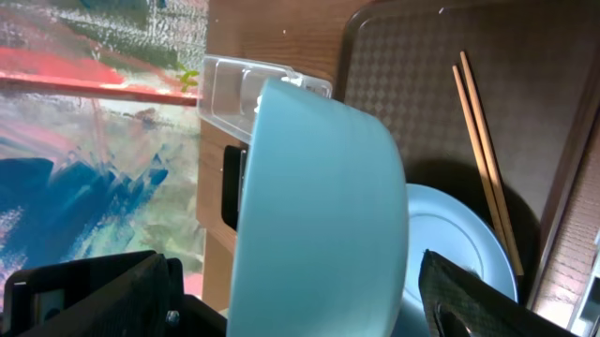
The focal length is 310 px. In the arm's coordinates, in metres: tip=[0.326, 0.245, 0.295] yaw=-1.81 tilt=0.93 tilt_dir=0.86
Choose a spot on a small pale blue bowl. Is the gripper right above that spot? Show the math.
Small pale blue bowl: pixel (303, 266)
Going straight down, the gripper lands at: (541, 193)
Offset right in the picture ≈ 0.014 m (as if seen from straight overhead; perspective puts the point's pixel left of the landing spot)
Offset up in the picture ≈ 0.011 m (as if seen from straight overhead; perspective puts the point's pixel below the landing spot)
Picture right, in the arm's axes = (cos(yaw), sin(yaw)) = (cos(-1.81), sin(-1.81)) = (-0.237, -0.972)
Picture up, in the arm's axes = (-sin(yaw), cos(yaw)) = (0.972, -0.237)
Move = offset right · picture right + offset up · picture up = 0.014 · (-0.237, -0.972) + 0.011 · (0.972, -0.237) = (0.007, -0.016) m
Goal = tip + move = (0.326, 0.245) + (0.007, -0.016) = (0.333, 0.229) m
Length of the move = √(0.007² + (-0.016)²) = 0.017 m
Lined up (within 0.02 m)? 0.017 < 0.02, so yes
